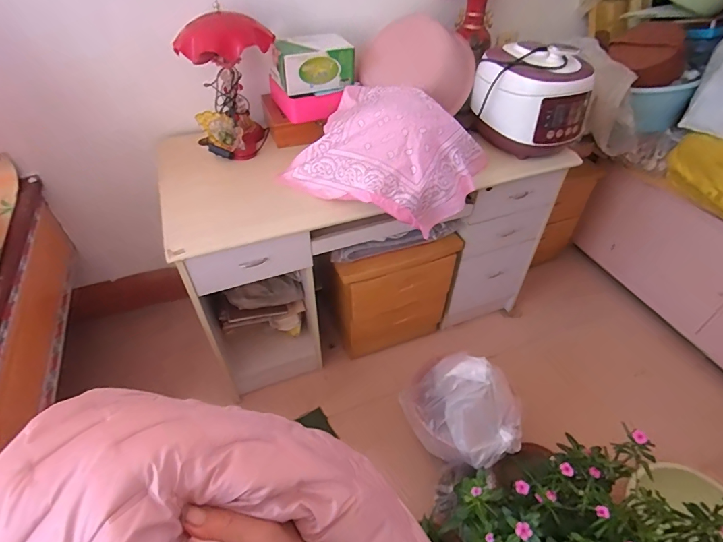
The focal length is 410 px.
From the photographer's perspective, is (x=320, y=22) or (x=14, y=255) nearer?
(x=14, y=255)

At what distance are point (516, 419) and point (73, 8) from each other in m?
1.422

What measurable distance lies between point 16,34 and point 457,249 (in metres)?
1.223

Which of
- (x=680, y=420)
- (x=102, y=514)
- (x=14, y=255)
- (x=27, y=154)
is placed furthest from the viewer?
(x=680, y=420)

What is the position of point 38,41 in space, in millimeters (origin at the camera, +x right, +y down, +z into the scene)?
(-711, -505, 893)

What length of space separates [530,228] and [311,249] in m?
0.775

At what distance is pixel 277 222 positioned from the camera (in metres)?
1.034

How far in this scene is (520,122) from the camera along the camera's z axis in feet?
3.680

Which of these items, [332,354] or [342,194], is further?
[332,354]

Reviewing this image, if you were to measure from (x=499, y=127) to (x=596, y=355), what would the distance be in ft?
3.545

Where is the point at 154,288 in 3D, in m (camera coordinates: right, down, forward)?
(-0.899, 0.078, 1.766)

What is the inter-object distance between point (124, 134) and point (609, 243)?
6.430 ft

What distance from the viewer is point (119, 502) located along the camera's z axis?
0.260m

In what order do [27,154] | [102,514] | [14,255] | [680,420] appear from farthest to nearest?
[680,420], [27,154], [14,255], [102,514]

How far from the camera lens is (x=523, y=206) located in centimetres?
131.1

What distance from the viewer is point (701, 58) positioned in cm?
140.4

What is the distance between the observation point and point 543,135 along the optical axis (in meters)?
1.128

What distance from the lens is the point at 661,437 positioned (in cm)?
147.1

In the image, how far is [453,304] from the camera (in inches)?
61.99

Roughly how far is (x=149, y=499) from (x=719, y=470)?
1779 mm

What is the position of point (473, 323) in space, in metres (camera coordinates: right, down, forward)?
(0.468, 0.222, 1.703)

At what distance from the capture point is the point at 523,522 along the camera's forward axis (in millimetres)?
811

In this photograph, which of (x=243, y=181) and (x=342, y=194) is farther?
(x=243, y=181)
